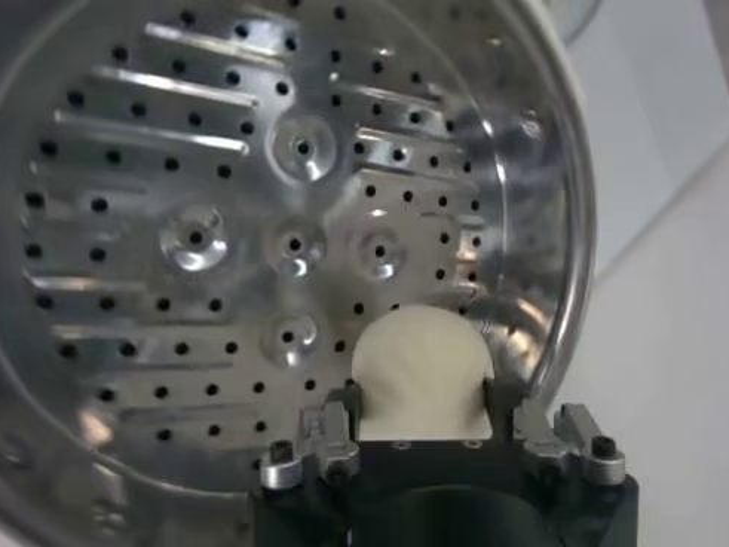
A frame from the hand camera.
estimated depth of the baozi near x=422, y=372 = 0.232 m
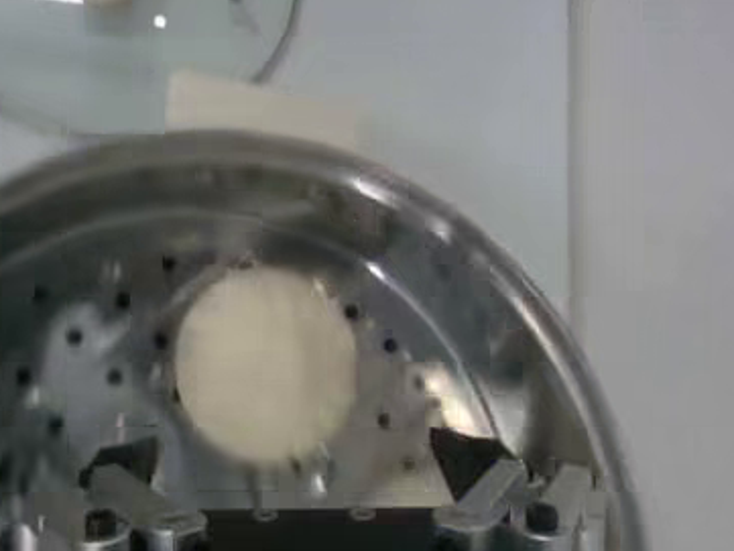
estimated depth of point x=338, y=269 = 0.307 m
